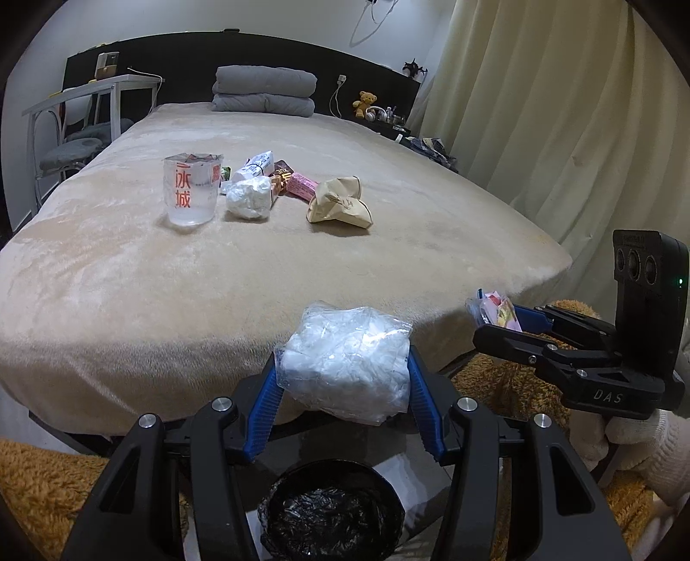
Can you estimate how far pixel (505,422) is from pixel (308,108)? I need it in centimetres. Answer in a sentence. Answer: As the crow flies, pixel (308,108) to pixel (505,422) is 177.7 cm.
Give me the depth of pixel (465,148). I need it in centimetres. Answer in a sentence. Answer: Pixel (465,148) has a depth from the camera of 157.9 cm.
Camera-to-pixel (505,422) range? I need it in centimetres. Answer in a sentence. Answer: The camera sees pixel (505,422) at a depth of 7.0 cm.
Measure the straight-line distance from pixel (374,273) to pixel (141,208). I need it in centimetres. Answer in a sentence. Answer: The distance of pixel (374,273) from pixel (141,208) is about 30.6 cm.
Which one is more distant from the lens: pixel (308,108) or pixel (327,203)? Answer in a sentence. Answer: Of the pair pixel (308,108) and pixel (327,203), the one farther out is pixel (308,108).
